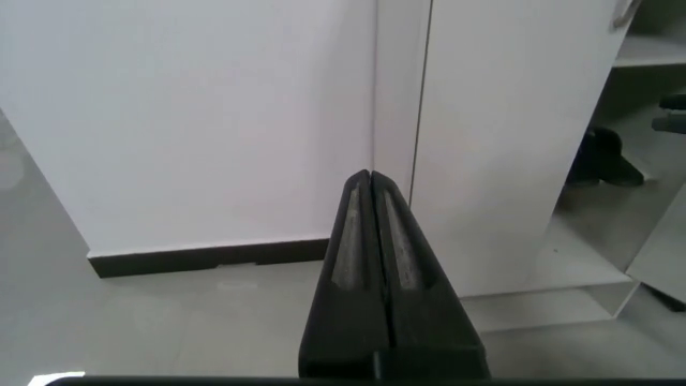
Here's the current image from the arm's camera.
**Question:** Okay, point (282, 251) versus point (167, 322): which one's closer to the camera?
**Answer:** Point (167, 322).

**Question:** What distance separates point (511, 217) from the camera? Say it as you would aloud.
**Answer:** Fifty-two centimetres.

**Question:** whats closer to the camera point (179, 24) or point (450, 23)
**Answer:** Point (450, 23).

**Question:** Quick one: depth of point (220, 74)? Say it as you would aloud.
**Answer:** Fifty-six centimetres.

